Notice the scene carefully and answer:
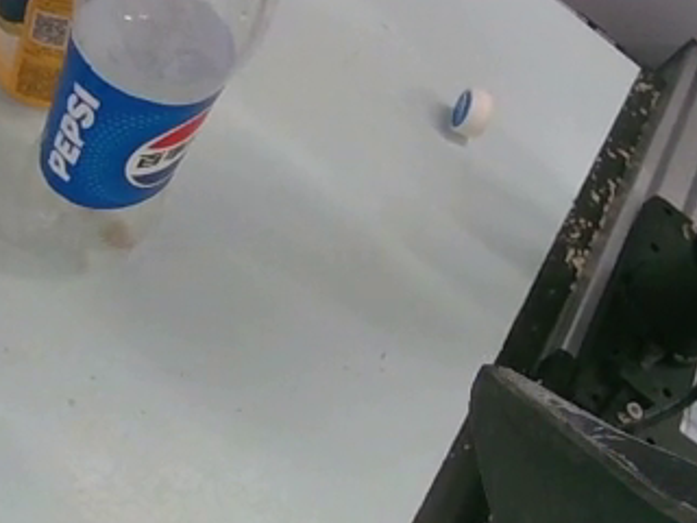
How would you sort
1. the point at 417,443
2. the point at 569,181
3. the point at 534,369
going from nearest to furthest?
the point at 417,443 < the point at 534,369 < the point at 569,181

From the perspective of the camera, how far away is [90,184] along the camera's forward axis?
0.33m

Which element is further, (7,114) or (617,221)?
(617,221)

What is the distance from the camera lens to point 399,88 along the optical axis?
1.870 ft

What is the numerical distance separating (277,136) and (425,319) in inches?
5.35

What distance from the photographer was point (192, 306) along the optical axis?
16.52 inches

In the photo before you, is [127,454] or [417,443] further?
[417,443]

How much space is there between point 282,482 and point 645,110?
46.3 centimetres

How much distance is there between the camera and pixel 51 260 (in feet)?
1.30

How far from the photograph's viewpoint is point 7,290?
37.7 centimetres

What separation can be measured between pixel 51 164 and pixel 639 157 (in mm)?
466

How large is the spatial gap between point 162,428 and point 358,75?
278 millimetres

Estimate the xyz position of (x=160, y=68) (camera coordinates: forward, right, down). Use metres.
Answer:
(0.286, -0.064, -0.066)

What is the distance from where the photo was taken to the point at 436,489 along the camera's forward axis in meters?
0.43

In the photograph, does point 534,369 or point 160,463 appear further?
point 534,369

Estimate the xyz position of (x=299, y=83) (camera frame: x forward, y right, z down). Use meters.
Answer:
(0.530, -0.031, -0.109)

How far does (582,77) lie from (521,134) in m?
0.10

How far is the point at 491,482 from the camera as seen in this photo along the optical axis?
0.14 metres

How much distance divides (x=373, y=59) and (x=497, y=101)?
0.315 ft

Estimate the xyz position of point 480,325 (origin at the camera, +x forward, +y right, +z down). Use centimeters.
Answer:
(50.2, 7.4, 3.7)

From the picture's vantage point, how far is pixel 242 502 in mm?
383

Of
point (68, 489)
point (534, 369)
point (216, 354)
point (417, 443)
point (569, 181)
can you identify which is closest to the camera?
point (68, 489)

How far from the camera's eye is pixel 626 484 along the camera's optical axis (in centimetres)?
9.5
